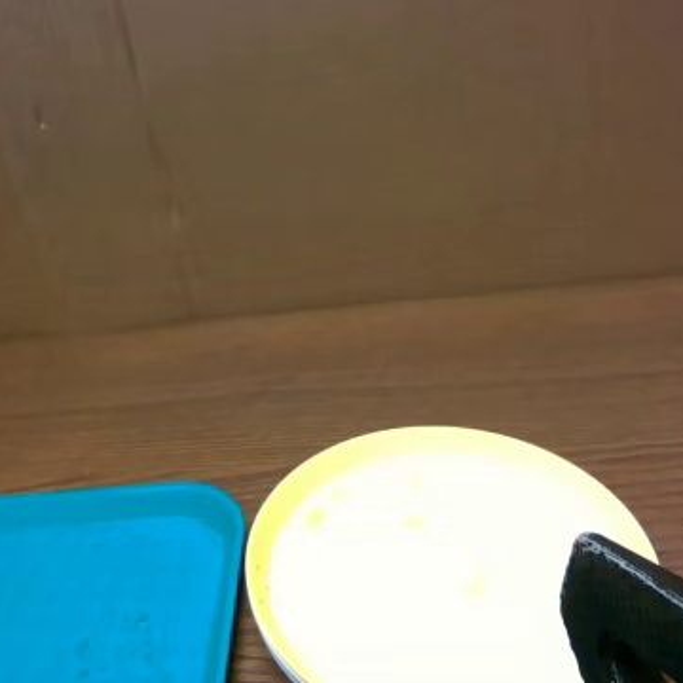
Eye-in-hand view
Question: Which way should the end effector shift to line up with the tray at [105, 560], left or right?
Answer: left

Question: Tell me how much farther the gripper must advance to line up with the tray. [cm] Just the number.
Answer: 19.8

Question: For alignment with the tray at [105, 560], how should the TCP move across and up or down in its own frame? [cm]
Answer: 9.4 left; 19.3 down

